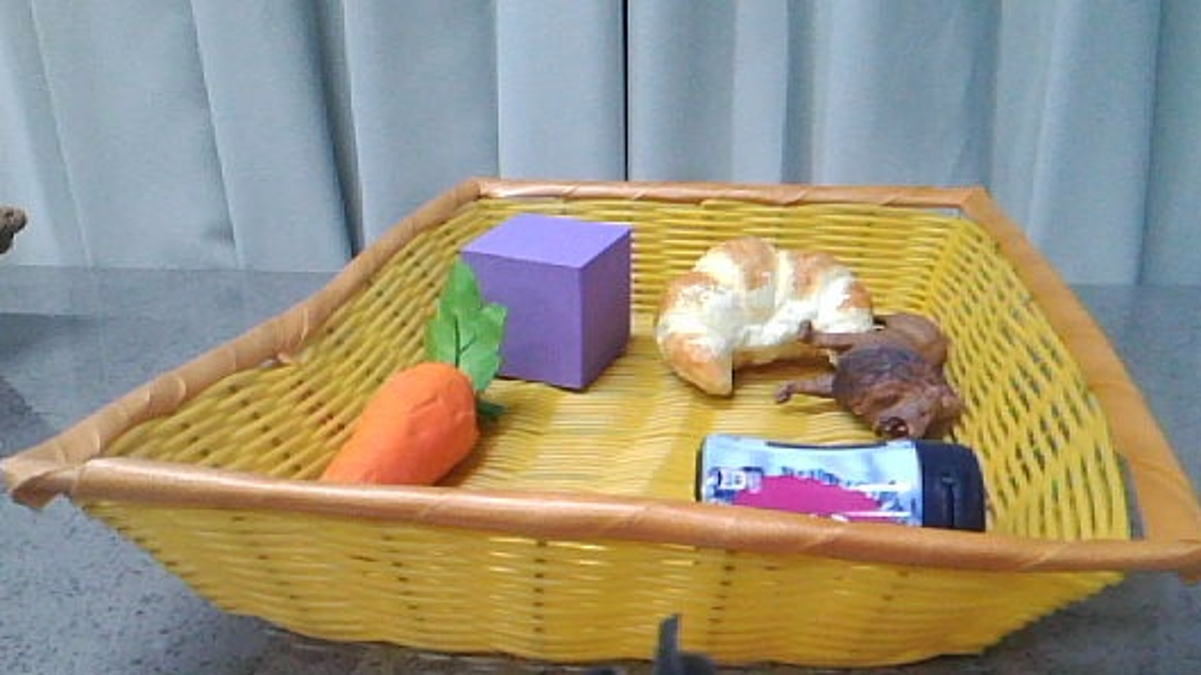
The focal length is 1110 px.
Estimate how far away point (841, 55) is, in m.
0.698
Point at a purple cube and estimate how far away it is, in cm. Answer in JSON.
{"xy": [547, 297], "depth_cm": 49.0}
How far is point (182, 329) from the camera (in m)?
0.658
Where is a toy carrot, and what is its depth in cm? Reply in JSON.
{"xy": [411, 413], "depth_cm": 39.9}
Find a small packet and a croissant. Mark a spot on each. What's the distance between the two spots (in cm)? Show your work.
Small packet: pixel (839, 479), depth: about 30.7 cm
Croissant: pixel (753, 304), depth: about 50.1 cm
Difference across the image: about 7.2 cm
Depth difference = 50.1 - 30.7 = 19.4 cm
Distance = sqrt(difference across the image^2 + depth difference^2) = sqrt(7.2^2 + 19.4^2) = 20.7 cm
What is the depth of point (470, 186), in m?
0.604
